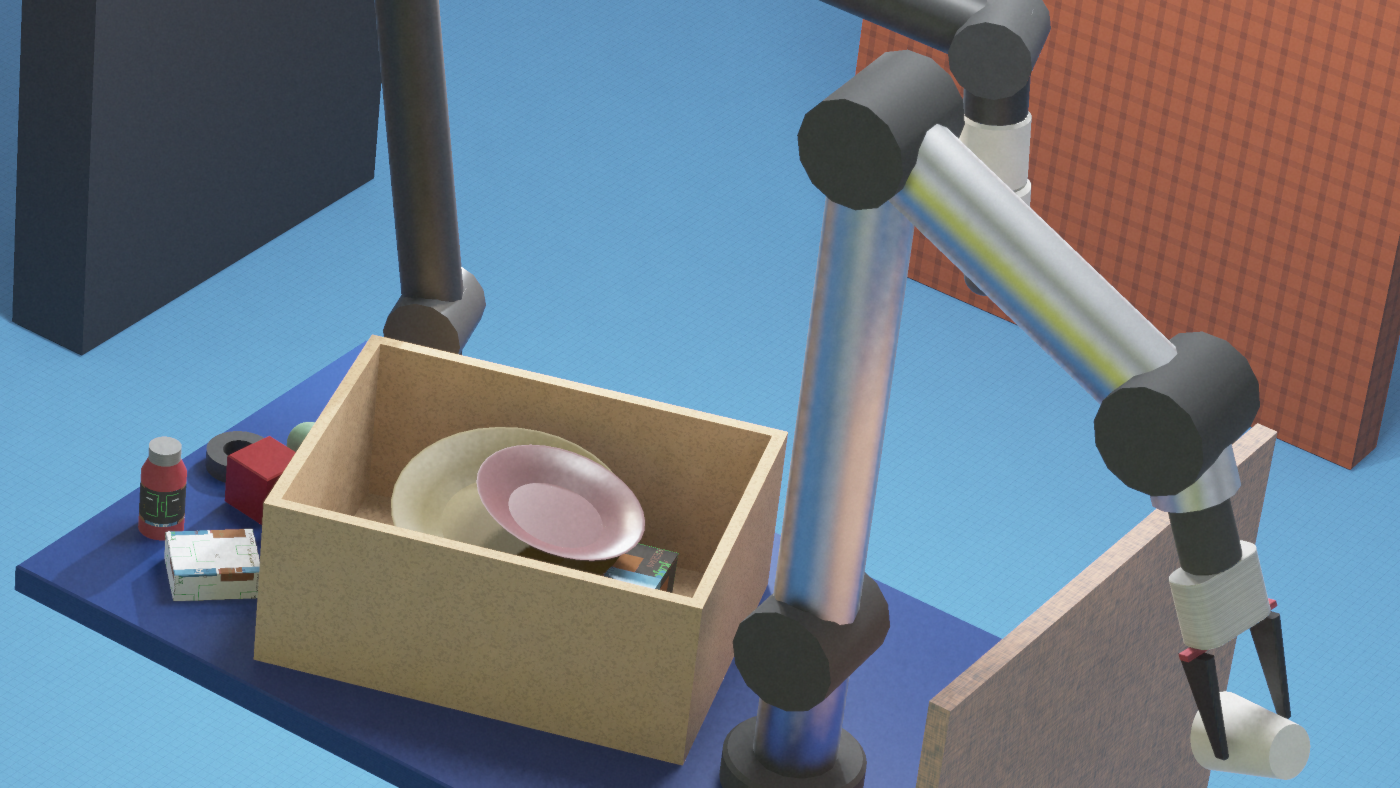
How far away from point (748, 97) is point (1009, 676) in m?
2.824

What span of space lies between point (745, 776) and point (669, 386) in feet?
6.056

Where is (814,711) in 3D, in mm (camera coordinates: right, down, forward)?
(99, 273, 4262)

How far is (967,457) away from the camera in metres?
6.041

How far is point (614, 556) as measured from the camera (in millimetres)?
4390

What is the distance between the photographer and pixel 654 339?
619.4 centimetres

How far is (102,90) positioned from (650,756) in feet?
5.766

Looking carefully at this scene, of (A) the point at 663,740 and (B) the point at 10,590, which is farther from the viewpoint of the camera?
(B) the point at 10,590

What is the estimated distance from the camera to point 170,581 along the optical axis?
4500 mm

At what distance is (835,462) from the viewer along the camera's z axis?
4.121m

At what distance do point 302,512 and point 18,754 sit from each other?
1.141m

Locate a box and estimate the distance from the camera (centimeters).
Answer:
[212, 564], 448.8 centimeters

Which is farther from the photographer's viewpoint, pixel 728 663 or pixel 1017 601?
pixel 1017 601

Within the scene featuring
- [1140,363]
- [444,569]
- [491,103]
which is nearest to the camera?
[1140,363]

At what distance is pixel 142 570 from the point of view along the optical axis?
4.521m

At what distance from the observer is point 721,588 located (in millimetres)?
4342

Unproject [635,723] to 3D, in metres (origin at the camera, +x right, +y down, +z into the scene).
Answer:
(-0.057, 0.289, 4.346)

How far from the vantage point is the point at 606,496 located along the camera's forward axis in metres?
4.471

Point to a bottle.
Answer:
(162, 489)
